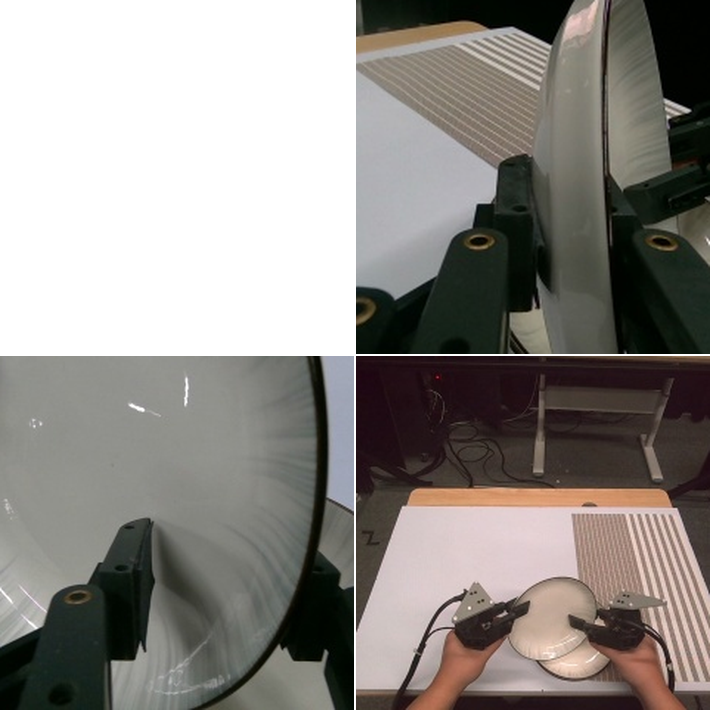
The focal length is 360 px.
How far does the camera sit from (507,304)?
6.3cm

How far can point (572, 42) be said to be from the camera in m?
0.086

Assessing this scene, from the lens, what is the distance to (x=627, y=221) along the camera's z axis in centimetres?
8.2

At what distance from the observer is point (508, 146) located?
0.342 metres

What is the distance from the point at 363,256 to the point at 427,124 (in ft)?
0.518

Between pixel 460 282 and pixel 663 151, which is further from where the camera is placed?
pixel 663 151

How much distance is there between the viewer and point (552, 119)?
0.269ft

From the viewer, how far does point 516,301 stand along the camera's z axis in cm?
8.2

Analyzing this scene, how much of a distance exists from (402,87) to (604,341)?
1.216ft

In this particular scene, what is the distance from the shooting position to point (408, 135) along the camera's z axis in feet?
1.060

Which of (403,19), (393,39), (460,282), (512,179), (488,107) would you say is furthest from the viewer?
(403,19)

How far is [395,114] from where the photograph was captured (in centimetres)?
34.6

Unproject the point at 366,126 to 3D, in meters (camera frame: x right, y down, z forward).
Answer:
(-0.152, -0.047, 0.322)

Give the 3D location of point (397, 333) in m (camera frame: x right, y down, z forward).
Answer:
(-0.023, 0.027, 0.061)

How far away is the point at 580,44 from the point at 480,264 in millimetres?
54

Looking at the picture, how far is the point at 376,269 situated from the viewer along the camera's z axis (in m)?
0.217

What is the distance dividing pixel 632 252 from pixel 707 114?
190 mm

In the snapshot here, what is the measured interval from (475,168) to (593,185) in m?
0.241

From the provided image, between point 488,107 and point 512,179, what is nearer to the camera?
point 512,179

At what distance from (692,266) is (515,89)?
38.7cm

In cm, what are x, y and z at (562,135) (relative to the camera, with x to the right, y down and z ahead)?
(0.6, -0.9, 7.9)

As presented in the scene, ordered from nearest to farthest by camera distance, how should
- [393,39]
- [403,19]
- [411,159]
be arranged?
[411,159] < [393,39] < [403,19]

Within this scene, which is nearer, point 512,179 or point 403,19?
point 512,179
